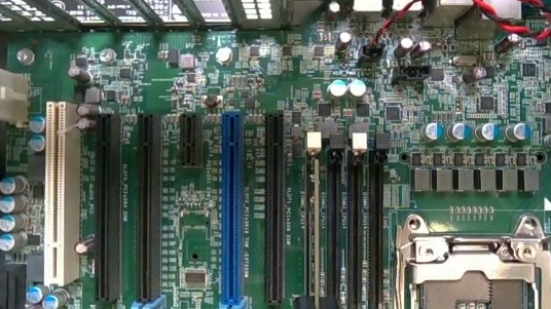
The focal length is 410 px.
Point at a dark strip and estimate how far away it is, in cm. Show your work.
Pixel: (108, 132)
Endpoints: (107, 115), (107, 301)
Size in the image = 301 − 115 = 186 px
True size ≈ 9.0 cm
Depth = focal length × true size ÷ size in the image = 410 × 9.0 ÷ 186 = 19.8 cm
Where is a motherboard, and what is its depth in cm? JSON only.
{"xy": [211, 178], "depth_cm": 20.2}
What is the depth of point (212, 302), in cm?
20.0
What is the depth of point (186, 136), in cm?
19.5
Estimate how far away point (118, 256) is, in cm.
19.9
